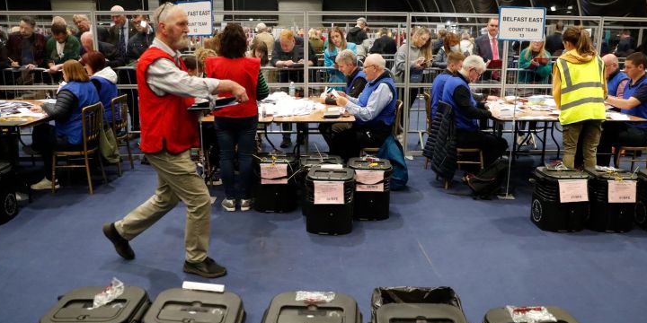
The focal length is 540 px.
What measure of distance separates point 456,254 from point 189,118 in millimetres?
2109

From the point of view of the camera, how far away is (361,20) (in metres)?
9.02

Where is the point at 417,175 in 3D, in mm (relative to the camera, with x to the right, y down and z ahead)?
(1050, 157, 6007)

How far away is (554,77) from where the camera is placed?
4.52 m

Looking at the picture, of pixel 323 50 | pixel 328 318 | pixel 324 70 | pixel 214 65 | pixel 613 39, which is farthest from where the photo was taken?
pixel 613 39

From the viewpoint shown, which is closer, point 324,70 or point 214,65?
point 214,65

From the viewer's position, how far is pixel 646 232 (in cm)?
431

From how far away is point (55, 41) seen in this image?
7546 mm

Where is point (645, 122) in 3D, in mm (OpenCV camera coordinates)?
(3306, -400, 5484)

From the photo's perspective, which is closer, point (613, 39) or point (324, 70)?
point (324, 70)

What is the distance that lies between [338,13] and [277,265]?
5.17 metres

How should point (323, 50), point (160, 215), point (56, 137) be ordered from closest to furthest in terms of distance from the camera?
point (160, 215) → point (56, 137) → point (323, 50)

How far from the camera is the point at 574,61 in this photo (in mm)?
4363

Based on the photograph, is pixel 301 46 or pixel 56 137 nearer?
pixel 56 137

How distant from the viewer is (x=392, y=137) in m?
5.22

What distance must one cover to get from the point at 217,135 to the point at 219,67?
594mm

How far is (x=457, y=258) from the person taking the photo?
381cm

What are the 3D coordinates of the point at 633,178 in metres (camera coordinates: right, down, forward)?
(2.45, 0.13, 4.22)

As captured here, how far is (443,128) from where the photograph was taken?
532 cm

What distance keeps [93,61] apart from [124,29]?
206cm

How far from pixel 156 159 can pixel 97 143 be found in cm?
254

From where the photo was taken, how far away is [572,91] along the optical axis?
444 centimetres

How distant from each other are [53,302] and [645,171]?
4.48 metres
